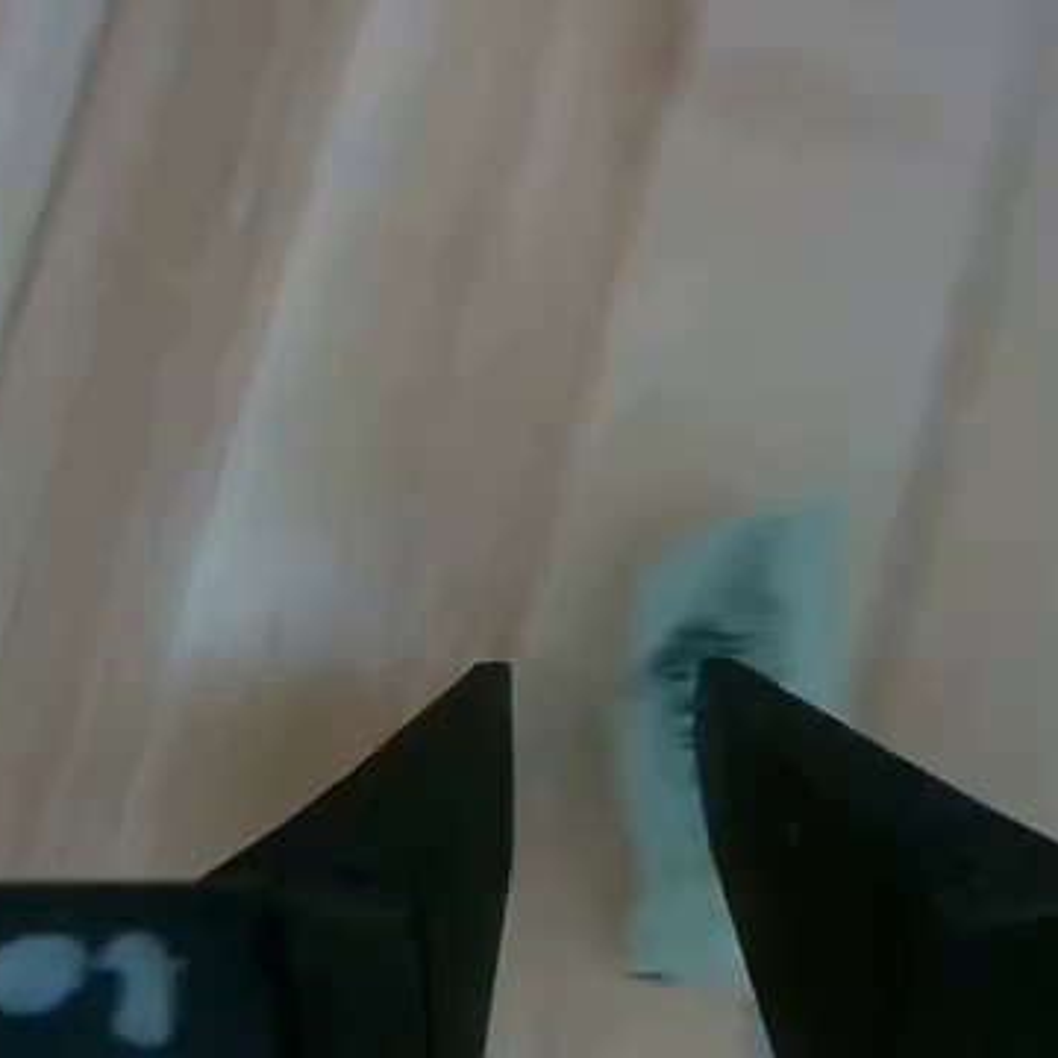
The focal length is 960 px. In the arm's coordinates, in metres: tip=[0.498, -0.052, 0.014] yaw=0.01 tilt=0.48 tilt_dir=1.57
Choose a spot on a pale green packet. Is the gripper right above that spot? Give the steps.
Pale green packet: pixel (739, 598)
Going straight down, the gripper lands at: (604, 699)
Gap right in the image ≈ 0.018 m
Gap up in the image ≈ 0.013 m
Image right, in the arm's axes = (cos(yaw), sin(yaw)) = (cos(0.01), sin(0.01)) = (1.000, 0.010)
Image up, in the arm's axes = (-sin(yaw), cos(yaw)) = (-0.010, 1.000)
Move = gap right · image right + gap up · image up = 0.018 · (1.000, 0.010) + 0.013 · (-0.010, 1.000) = (0.018, 0.013) m
New position = tip + move = (0.498, -0.052) + (0.018, 0.013) = (0.516, -0.039) m
Length of the move = √(0.018² + 0.013²) = 0.022 m
Lined up (within 0.02 m)? 0.022 ≥ 0.02, so no
